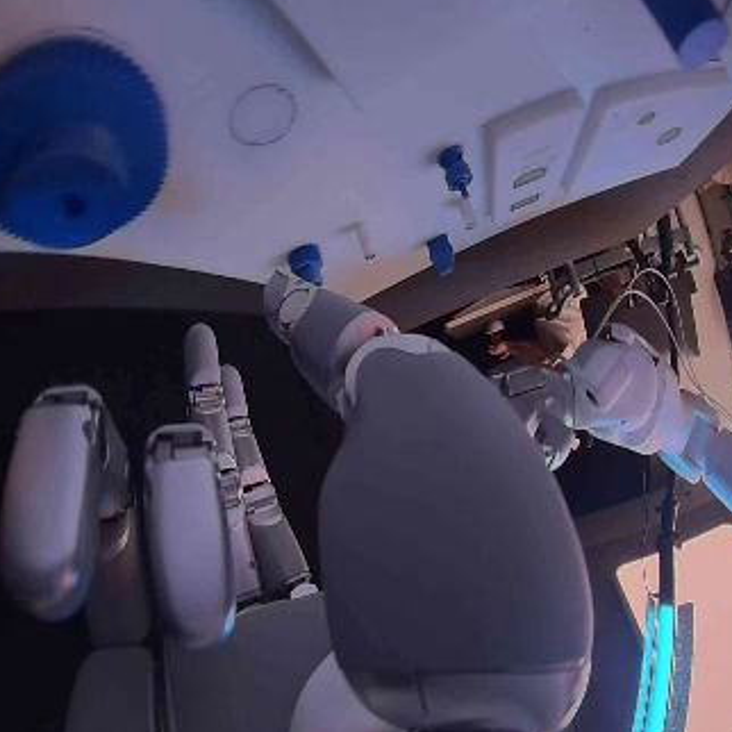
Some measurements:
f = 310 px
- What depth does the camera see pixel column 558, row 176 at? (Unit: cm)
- Close to 19.2 cm.
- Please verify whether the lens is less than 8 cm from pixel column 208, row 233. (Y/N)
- N.
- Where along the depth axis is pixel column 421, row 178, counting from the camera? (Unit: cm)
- 17.2 cm or so.
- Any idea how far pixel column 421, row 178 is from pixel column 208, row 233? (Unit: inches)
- Straight line: 4.8 in.
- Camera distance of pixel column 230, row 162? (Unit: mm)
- Roughly 105 mm.
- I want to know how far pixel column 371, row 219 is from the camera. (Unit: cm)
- Somewhere near 19.8 cm.
